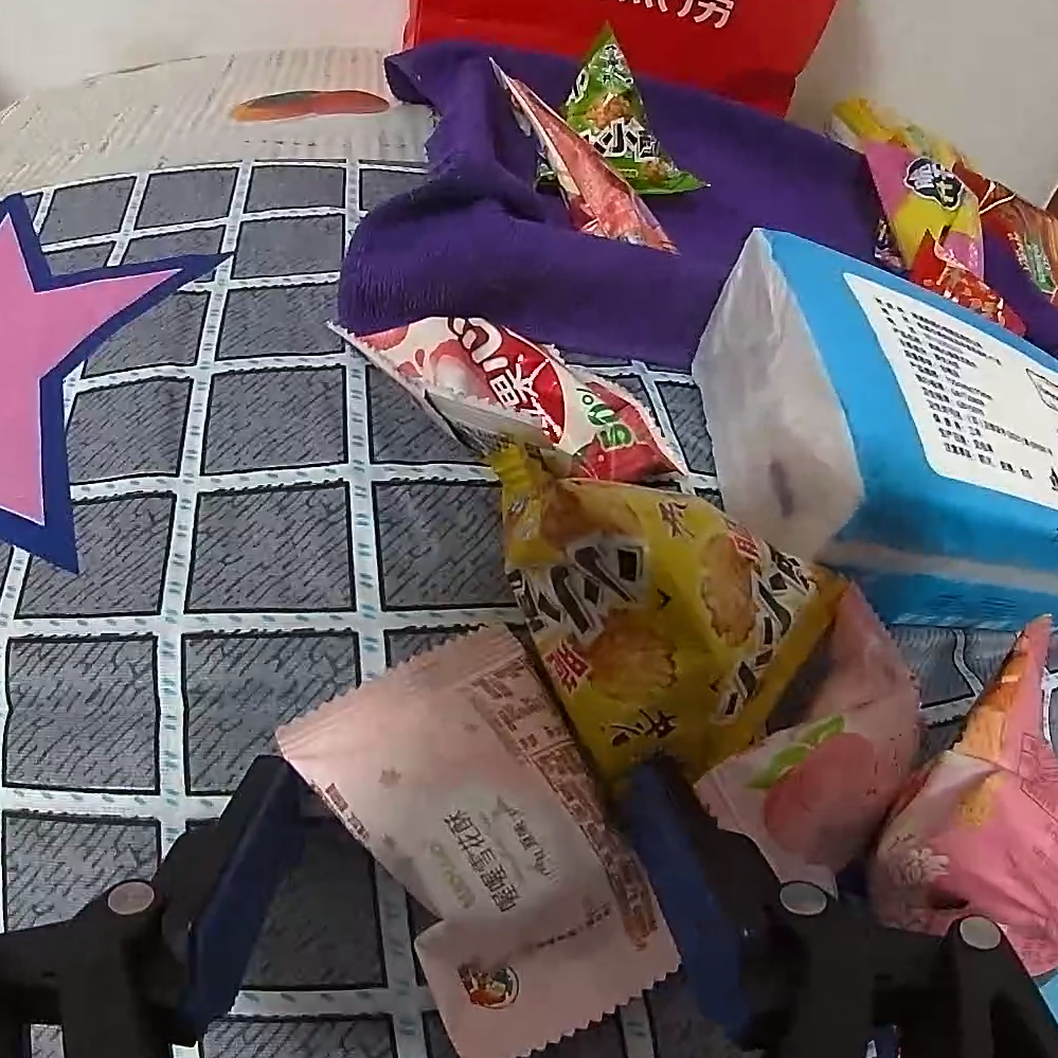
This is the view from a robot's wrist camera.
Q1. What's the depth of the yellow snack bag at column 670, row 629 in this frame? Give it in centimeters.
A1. 9.6 cm.

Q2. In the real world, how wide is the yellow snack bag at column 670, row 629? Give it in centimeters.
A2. 4.0 cm.

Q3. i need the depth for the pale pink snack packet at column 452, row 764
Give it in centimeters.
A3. 9.9 cm.

